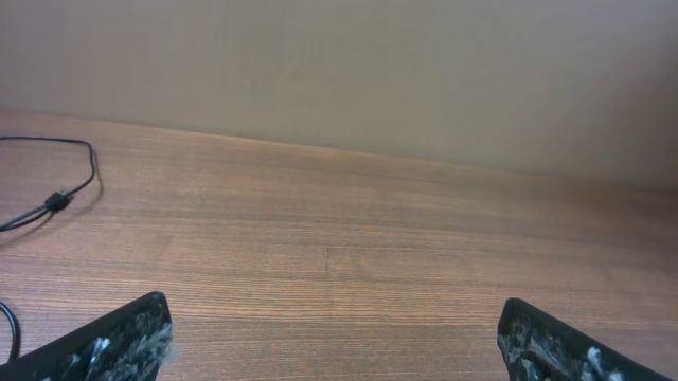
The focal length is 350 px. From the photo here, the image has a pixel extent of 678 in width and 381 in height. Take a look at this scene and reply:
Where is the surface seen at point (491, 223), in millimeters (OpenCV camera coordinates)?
(222, 48, 505)

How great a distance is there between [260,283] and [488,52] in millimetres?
533

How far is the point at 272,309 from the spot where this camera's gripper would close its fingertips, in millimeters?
228

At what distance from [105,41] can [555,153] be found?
0.841 m

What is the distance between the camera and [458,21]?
0.554m

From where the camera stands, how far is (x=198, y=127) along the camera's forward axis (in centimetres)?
59.5

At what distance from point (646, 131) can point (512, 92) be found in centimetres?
33.6

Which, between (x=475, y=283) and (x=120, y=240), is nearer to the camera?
(x=120, y=240)

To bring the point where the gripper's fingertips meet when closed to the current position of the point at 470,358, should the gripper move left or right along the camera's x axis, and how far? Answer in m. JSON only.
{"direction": "right", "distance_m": 0.115}

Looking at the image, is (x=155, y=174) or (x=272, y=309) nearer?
(x=272, y=309)

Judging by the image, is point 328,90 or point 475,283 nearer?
point 475,283

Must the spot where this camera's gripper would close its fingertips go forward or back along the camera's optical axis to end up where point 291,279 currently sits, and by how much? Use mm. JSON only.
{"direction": "forward", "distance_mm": 242}

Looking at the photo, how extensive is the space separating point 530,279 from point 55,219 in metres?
0.526

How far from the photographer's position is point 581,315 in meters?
0.369

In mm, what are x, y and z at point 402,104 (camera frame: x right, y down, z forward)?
(111, -157, 619)

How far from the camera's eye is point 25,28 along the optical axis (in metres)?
0.487

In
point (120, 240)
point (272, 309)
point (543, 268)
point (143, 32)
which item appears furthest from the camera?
point (143, 32)

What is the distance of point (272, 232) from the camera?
1.297 feet

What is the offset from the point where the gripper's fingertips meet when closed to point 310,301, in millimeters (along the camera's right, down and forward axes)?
(-26, 69, 224)

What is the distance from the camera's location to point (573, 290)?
406 millimetres

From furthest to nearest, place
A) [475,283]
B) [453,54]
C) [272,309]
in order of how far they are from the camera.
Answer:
[453,54]
[475,283]
[272,309]

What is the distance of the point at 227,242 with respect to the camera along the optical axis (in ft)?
1.199

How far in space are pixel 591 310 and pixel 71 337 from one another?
1.543ft

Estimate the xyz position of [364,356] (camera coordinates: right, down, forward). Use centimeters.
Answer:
(2.0, 13.5, 28.0)

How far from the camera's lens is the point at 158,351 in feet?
0.293

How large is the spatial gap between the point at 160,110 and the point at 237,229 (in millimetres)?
315

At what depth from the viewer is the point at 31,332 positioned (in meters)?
0.246
